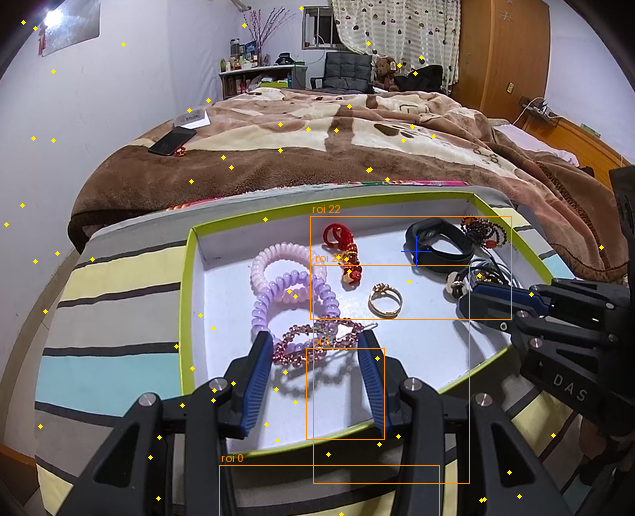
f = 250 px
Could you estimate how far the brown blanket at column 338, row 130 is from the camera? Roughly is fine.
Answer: Looks like 645 mm.
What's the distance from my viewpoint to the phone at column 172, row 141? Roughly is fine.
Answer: Close to 551 mm.
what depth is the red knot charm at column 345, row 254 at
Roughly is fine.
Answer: Estimated at 175 mm.
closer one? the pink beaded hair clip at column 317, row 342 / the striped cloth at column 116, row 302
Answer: It looks like the pink beaded hair clip is nearer.
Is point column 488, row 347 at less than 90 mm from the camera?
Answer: no
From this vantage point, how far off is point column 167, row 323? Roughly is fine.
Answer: Point column 167, row 323 sits about 142 mm away.
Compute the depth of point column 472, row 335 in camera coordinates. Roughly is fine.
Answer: Roughly 141 mm.
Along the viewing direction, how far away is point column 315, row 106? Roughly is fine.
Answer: Looks like 838 mm.
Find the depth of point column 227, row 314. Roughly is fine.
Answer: 150 mm or so.
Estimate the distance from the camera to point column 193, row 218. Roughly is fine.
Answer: Approximately 224 mm.
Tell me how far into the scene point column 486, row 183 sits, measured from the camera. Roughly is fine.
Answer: It's about 495 mm away.
